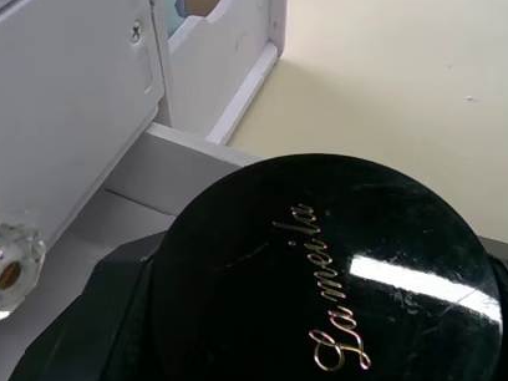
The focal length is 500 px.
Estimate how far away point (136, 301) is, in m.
0.070
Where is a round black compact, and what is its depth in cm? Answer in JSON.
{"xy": [326, 313], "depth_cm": 6.4}
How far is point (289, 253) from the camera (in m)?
0.070
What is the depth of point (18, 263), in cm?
7.7
